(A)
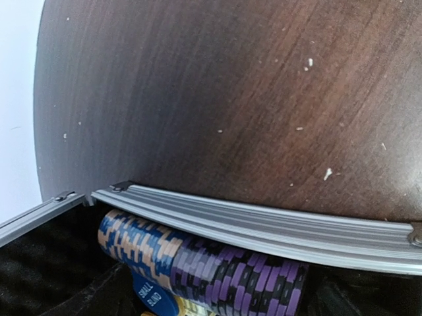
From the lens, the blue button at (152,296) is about 13.8 cm away.
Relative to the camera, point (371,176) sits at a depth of 7.8 cm.
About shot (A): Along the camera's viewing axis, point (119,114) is 15.2 cm out.
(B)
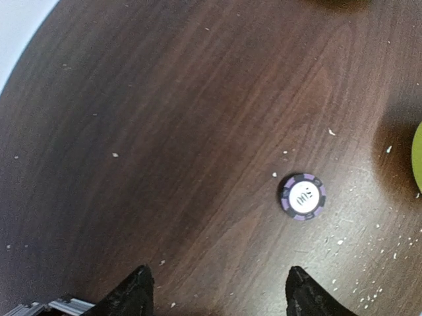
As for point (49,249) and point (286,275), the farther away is point (49,249).
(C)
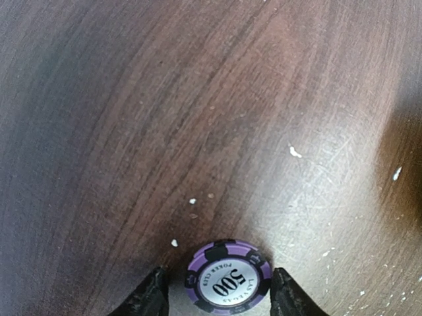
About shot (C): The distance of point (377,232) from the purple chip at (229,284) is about 8.7 cm.
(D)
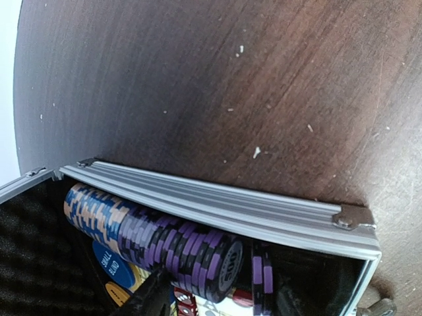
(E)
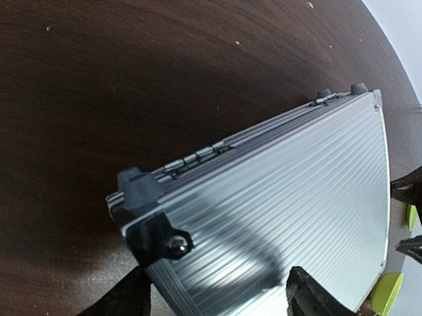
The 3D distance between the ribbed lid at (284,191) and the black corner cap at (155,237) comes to 5.4 cm.
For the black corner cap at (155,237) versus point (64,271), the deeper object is point (64,271).
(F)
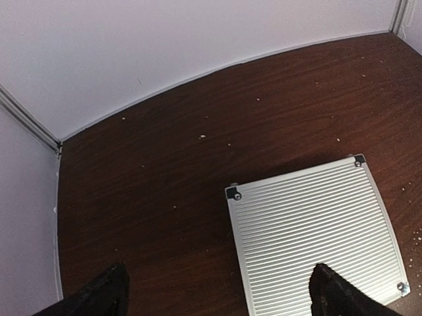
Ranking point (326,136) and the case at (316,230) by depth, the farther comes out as point (326,136).
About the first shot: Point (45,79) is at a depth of 23.3 cm.
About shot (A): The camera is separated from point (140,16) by 11.8 cm.
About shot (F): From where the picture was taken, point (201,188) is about 36.4 cm away.
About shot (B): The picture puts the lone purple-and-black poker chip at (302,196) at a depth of 17.7 cm.
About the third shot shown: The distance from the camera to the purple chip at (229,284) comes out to 8.9 cm.
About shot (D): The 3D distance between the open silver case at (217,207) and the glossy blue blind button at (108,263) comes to 12.1 cm.
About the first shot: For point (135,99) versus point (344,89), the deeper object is point (135,99).
